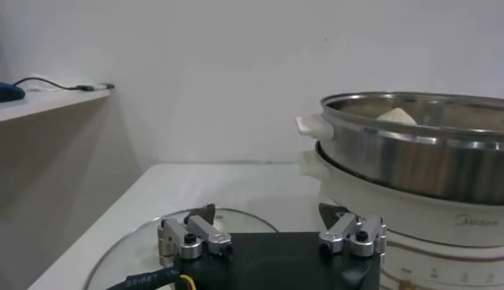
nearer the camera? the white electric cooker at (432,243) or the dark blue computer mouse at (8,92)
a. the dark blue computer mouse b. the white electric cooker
b. the white electric cooker
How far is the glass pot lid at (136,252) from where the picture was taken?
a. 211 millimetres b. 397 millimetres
b. 397 millimetres
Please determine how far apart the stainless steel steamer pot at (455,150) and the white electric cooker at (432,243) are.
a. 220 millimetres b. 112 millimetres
b. 112 millimetres
